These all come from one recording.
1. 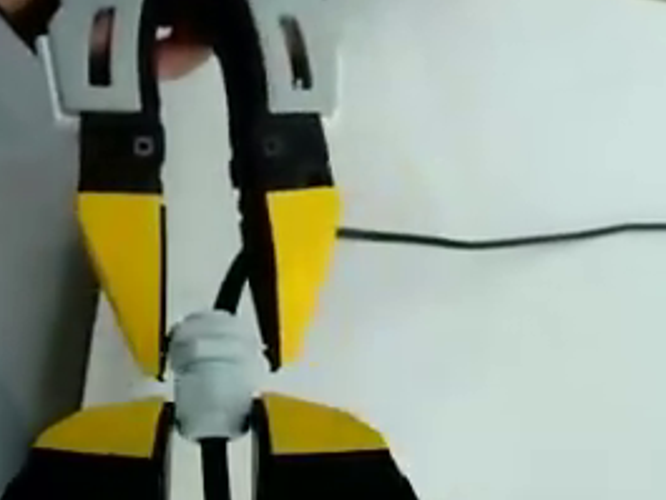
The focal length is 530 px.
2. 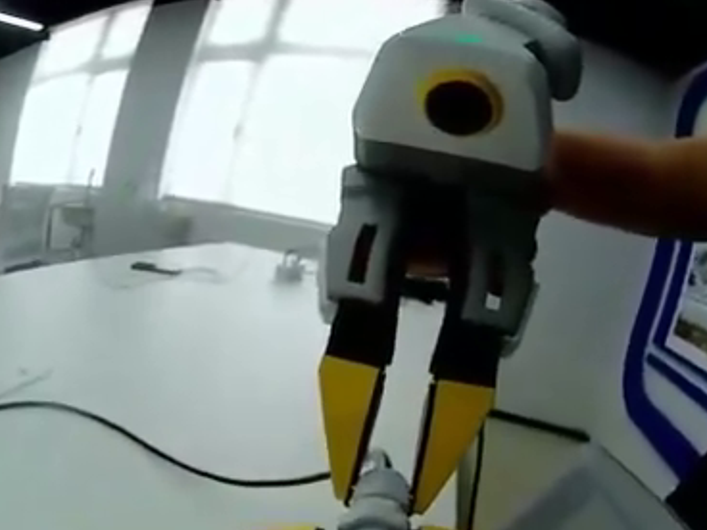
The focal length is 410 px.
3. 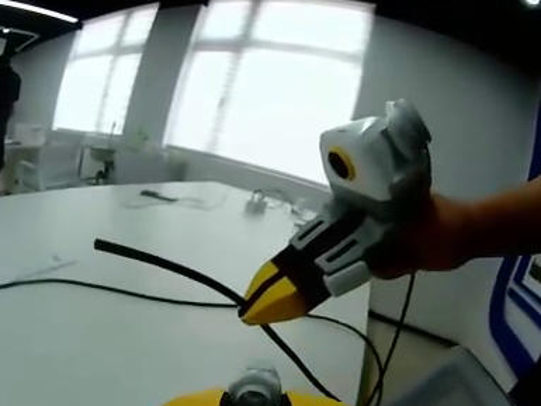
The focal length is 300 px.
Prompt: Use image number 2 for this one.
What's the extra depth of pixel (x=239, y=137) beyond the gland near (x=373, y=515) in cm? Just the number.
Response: 262.8

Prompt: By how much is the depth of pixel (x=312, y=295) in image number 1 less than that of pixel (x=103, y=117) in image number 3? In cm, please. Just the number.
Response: 326.4

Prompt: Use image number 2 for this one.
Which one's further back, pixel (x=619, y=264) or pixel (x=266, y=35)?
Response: pixel (x=266, y=35)

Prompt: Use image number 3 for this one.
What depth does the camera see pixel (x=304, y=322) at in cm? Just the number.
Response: 53.2

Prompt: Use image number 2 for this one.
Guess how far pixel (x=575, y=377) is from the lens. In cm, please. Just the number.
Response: 219.9

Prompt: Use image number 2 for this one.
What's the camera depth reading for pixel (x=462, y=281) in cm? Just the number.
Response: 15.3

